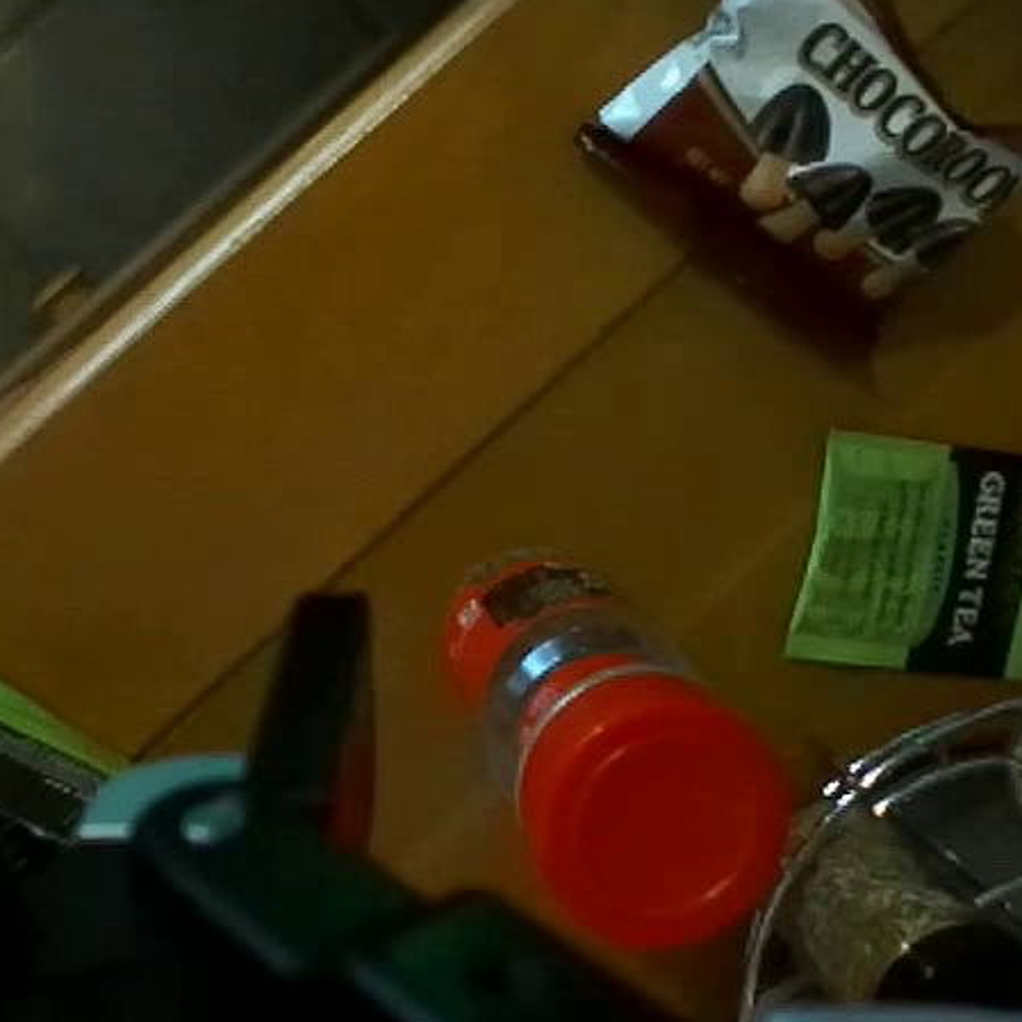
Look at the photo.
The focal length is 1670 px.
Prompt: depth from camera for the red-capped jar
Response: 332 millimeters

Prompt: How wide is the red-capped jar where the fingers would close on it?
Response: 49 millimeters

Prompt: Range to the snack packet at pixel column 788, row 142?
Response: 419 millimeters

